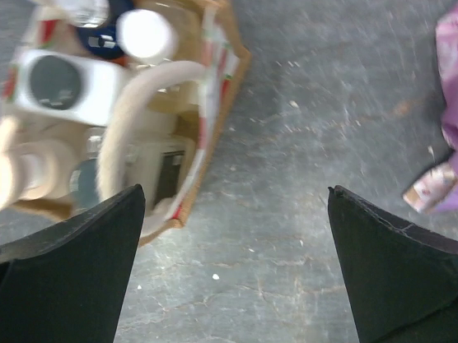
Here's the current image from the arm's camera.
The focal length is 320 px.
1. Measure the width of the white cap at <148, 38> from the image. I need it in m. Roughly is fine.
0.04 meters
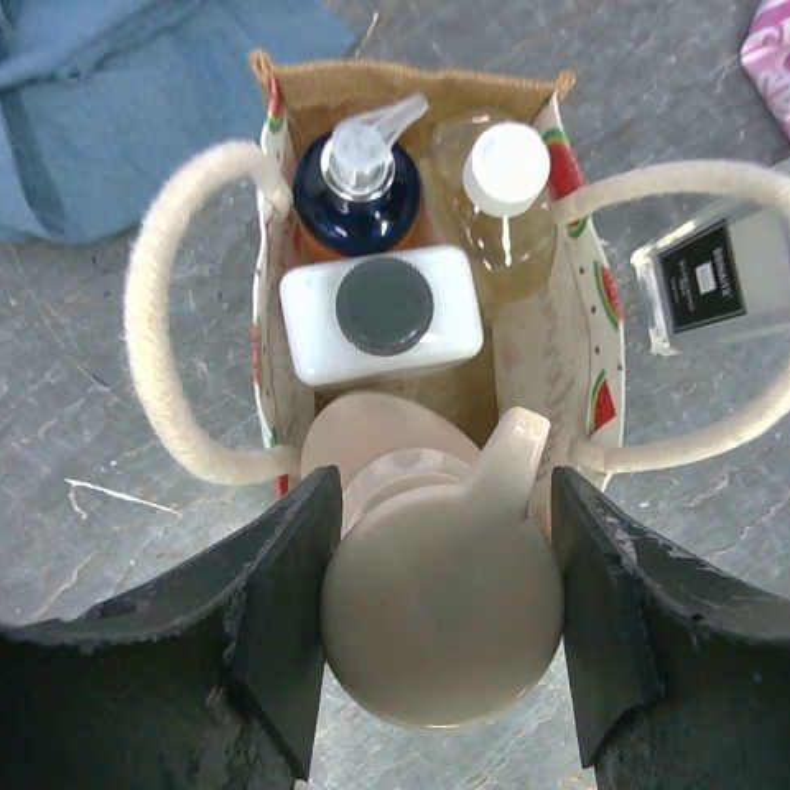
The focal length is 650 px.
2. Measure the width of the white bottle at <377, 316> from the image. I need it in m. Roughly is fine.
0.05 meters
